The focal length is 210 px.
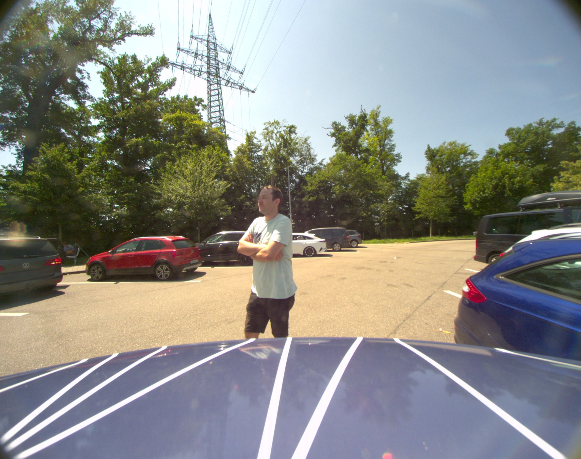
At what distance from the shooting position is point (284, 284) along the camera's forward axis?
5.98 feet

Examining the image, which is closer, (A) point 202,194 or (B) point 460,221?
(A) point 202,194

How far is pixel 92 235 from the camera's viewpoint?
753 inches

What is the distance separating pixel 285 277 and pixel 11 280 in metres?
7.32

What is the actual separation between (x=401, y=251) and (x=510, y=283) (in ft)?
47.3

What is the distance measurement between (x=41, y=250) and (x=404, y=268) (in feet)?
39.0

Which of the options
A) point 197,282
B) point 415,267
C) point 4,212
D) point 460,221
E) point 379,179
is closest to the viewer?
point 197,282

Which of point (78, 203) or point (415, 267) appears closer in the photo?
point (415, 267)

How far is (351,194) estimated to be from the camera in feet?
91.9

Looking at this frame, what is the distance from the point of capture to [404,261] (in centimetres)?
1005

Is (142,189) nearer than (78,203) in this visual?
No

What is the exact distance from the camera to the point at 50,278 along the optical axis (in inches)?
221

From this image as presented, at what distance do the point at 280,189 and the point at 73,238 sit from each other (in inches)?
843

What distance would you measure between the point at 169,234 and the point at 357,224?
928 inches

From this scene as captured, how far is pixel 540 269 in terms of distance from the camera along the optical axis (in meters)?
1.46

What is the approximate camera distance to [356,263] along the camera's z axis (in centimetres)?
1000

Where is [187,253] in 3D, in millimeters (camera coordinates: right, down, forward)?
(-3619, 833, 7357)

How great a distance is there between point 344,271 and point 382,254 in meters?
6.48

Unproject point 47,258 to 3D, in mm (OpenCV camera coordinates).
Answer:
(-6557, 785, 5611)

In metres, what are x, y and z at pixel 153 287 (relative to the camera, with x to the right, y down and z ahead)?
(-4.38, 1.86, 6.64)

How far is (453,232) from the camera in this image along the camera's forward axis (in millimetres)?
37559

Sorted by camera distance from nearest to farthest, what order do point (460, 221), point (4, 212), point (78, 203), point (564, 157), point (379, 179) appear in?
1. point (78, 203)
2. point (4, 212)
3. point (379, 179)
4. point (460, 221)
5. point (564, 157)

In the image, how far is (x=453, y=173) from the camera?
3738 centimetres
